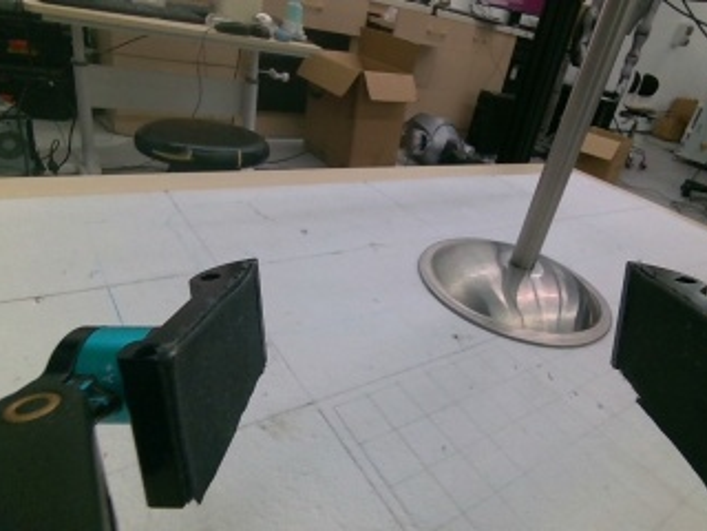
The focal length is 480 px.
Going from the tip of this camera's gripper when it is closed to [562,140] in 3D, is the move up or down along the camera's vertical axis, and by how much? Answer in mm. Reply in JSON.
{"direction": "up", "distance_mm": 87}

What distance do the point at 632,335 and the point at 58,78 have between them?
2514 millimetres

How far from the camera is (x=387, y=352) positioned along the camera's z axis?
0.867 ft

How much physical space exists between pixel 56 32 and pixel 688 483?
2520 millimetres

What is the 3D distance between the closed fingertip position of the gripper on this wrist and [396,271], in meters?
0.238

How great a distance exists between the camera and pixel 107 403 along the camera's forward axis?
73mm

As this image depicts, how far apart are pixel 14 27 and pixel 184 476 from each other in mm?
2573

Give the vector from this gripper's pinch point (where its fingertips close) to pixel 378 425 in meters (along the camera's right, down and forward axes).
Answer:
(-0.008, 0.067, 0.106)

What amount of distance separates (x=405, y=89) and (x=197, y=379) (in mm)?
2183

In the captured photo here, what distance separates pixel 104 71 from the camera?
67.01 inches

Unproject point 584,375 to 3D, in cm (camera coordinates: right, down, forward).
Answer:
(13.7, 6.5, 27.4)

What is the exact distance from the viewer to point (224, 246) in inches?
13.33

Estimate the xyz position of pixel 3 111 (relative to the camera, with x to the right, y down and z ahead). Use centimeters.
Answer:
(-95.7, -42.2, 138.2)

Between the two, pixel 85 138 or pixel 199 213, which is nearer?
pixel 199 213

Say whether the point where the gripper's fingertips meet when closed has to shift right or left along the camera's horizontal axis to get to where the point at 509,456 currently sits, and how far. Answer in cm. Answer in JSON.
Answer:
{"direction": "right", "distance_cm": 5.1}

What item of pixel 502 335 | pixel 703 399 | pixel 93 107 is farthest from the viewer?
pixel 93 107

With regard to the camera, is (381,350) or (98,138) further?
(98,138)

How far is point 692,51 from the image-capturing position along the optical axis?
3466mm

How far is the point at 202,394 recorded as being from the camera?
0.073 meters

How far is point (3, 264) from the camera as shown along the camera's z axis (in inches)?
11.11

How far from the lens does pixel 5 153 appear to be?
4.604ft

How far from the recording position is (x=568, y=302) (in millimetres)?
336

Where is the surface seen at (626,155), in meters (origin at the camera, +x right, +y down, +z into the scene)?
(1.633, -0.654, 2.725)

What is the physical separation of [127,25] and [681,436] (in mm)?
1542

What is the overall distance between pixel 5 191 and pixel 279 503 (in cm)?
31.8

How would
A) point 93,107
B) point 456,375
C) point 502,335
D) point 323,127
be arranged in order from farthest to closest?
1. point 323,127
2. point 93,107
3. point 502,335
4. point 456,375

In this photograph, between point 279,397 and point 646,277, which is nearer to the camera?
point 646,277
